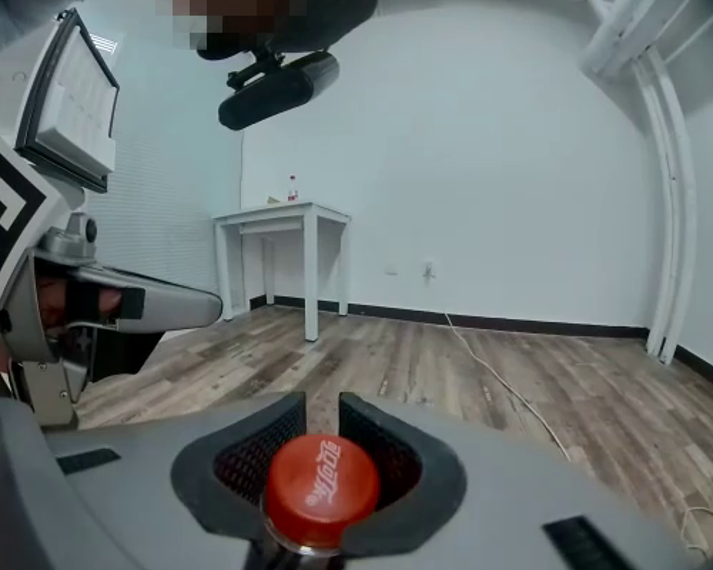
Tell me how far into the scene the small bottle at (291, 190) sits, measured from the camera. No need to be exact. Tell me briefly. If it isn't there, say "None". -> 127 centimeters, roughly.
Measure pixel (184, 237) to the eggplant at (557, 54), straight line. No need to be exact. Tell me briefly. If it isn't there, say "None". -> None
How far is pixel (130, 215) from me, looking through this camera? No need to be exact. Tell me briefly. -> The camera is 73 centimeters from pixel (130, 215).
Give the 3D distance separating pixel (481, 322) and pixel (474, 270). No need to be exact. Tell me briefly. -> It's about 36 centimeters.
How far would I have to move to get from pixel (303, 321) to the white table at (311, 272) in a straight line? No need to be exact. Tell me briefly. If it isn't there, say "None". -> Roughly 51 centimeters in a straight line.
